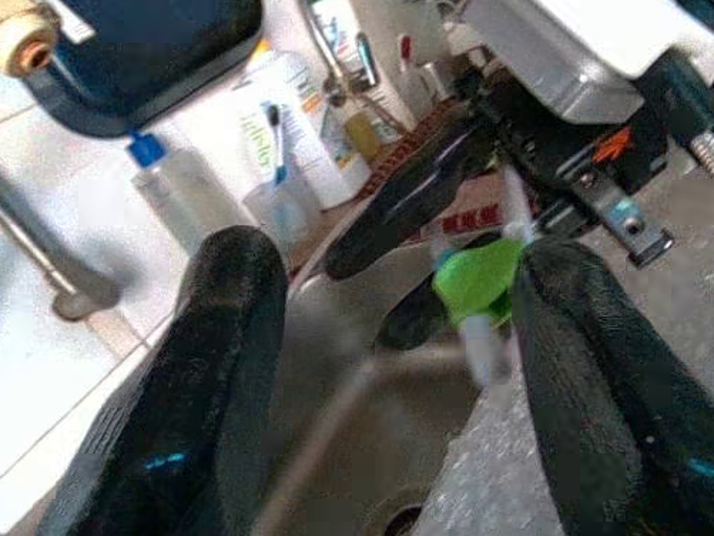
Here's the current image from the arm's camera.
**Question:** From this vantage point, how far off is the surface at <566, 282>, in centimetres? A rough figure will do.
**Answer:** 8

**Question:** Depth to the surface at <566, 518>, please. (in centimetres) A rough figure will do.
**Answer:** 8

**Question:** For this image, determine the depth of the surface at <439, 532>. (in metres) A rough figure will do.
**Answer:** 0.21

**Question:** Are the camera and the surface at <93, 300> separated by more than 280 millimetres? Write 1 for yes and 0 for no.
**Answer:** 1

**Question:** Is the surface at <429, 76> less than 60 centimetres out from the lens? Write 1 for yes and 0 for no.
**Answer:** 0

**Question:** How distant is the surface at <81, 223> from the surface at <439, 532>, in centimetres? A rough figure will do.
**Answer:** 48

